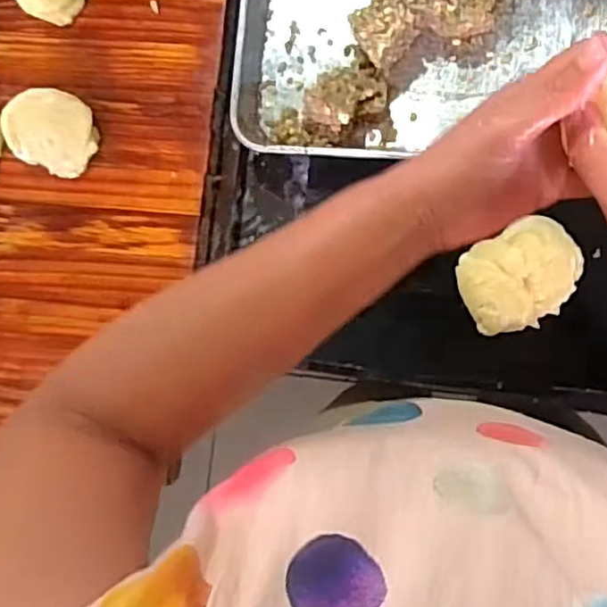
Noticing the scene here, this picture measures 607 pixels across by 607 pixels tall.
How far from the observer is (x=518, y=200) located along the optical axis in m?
0.334

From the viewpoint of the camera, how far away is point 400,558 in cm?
25.6

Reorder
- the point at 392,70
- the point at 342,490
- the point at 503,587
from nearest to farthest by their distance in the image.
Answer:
the point at 503,587, the point at 342,490, the point at 392,70

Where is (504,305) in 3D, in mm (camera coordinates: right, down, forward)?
(187, 2, 588)

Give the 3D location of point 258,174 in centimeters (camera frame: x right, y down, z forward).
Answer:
(-4.5, -13.7, 68.6)

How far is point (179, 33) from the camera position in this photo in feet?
2.131

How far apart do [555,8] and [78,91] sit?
48.6 centimetres

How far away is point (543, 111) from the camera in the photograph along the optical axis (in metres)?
0.269

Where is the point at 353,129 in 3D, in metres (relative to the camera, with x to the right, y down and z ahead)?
(0.050, -0.173, 0.629)

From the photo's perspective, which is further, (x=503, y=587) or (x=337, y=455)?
(x=337, y=455)

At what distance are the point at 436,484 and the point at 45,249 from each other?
0.523 m

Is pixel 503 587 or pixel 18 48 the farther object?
pixel 18 48

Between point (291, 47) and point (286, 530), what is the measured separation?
519 millimetres

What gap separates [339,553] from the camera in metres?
0.258

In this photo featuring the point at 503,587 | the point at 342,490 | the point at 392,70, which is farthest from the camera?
the point at 392,70

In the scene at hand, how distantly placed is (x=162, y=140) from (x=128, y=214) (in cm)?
7.9

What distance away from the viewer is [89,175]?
2.183 feet

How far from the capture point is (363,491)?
0.285m

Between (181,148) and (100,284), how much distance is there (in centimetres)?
15.7

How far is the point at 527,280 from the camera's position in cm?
58.6

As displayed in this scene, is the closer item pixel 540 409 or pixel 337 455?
pixel 337 455

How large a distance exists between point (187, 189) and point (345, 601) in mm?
490

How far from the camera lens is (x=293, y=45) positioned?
65.3 centimetres
